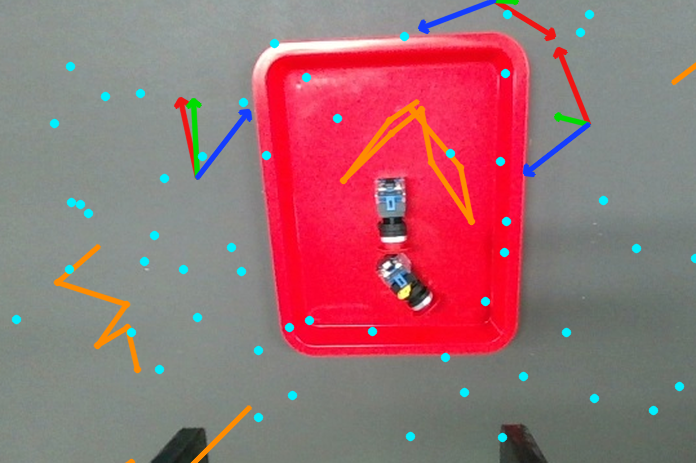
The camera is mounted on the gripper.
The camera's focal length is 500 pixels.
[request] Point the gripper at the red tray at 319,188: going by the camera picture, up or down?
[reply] up
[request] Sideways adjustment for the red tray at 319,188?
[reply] left: 6 cm
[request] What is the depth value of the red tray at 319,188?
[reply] 54 cm
